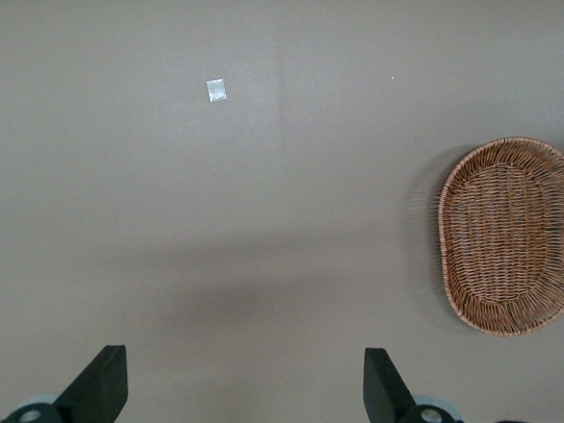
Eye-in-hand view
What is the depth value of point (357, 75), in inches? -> 23.3
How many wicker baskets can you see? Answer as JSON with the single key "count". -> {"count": 1}
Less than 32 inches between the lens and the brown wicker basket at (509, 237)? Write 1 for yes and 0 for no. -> 1
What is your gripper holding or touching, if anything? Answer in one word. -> Nothing
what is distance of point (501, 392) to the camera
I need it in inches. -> 26.1
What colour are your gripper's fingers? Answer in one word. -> Black
